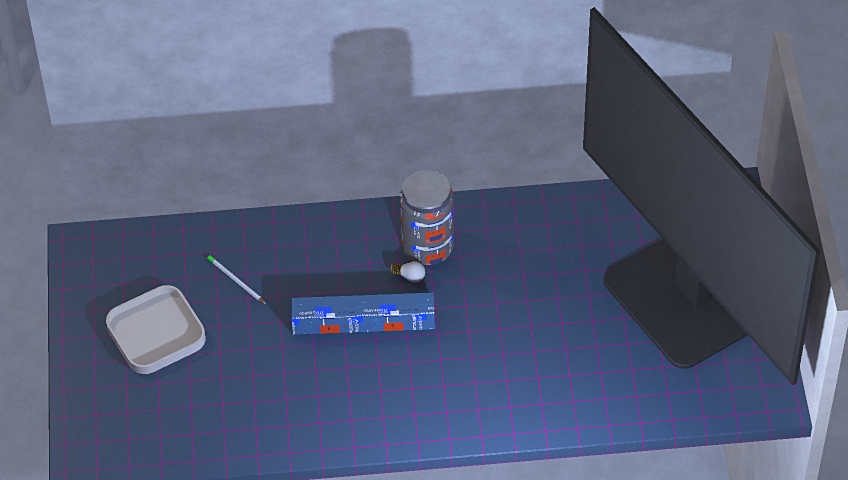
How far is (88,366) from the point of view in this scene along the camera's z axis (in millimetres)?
4063

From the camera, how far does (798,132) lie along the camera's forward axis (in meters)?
3.907

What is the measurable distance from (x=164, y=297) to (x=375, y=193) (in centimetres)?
74.1

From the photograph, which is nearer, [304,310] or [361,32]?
[304,310]

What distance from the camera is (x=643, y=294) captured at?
13.503ft

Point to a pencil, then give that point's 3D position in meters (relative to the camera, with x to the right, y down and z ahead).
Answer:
(235, 279), at (-0.297, 0.062, 4.149)

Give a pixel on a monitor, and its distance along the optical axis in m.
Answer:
(700,219), 3.908 m

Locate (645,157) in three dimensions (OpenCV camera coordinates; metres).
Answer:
(0.335, -0.125, 3.977)

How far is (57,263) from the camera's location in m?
4.181

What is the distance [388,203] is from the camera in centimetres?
424.2

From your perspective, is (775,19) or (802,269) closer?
(802,269)

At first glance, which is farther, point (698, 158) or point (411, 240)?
point (411, 240)

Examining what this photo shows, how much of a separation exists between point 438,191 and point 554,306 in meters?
0.260

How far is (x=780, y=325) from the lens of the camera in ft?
12.592

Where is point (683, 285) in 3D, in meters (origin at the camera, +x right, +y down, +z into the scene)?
(0.404, 0.071, 4.101)

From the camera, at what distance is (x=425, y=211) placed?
4054 millimetres

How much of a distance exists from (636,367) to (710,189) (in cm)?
35.7

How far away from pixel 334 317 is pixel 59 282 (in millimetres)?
452

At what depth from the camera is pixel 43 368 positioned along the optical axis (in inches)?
198.02
